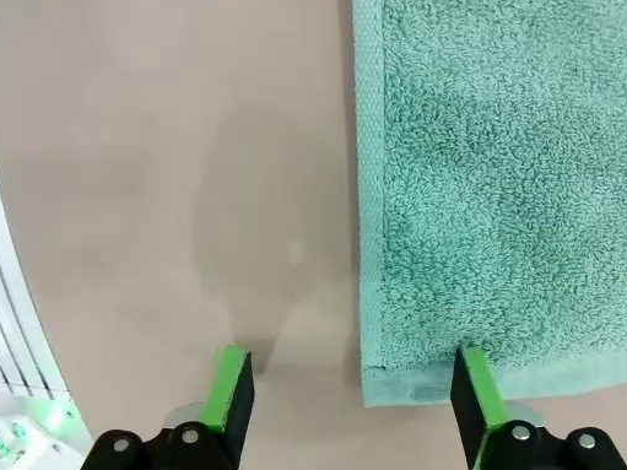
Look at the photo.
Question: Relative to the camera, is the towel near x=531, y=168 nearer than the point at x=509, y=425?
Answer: No

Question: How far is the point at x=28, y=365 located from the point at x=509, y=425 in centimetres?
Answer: 41.4

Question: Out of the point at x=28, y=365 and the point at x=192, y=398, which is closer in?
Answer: point at x=192, y=398

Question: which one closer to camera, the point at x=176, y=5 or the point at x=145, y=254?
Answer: point at x=176, y=5

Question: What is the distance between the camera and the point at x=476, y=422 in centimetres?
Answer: 10.3

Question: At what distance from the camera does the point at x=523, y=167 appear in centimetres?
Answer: 12.0

